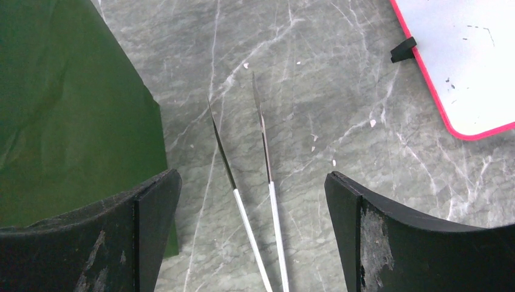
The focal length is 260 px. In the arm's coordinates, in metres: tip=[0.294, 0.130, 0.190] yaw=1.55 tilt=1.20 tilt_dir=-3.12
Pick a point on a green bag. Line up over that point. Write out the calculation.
Green bag: pixel (82, 141)
Going straight down, the gripper lands at: (273, 208)
Offset right in the picture ≈ -0.119 m
Offset up in the picture ≈ 0.029 m
Picture right, in the arm's axes = (cos(yaw), sin(yaw)) = (cos(1.55), sin(1.55)) = (0.021, 1.000)
Picture up, in the arm's axes = (-sin(yaw), cos(yaw)) = (-1.000, 0.021)
Move = offset right · picture right + offset up · picture up = -0.119 · (0.021, 1.000) + 0.029 · (-1.000, 0.021) = (-0.031, -0.118) m
Target = tip + move = (0.294, 0.130) + (-0.031, -0.118) = (0.263, 0.012) m
Length of the move = √((-0.031)² + (-0.118)²) = 0.122 m
Lined up to begin with (within 0.02 m)? 0.122 ≥ 0.02, so no
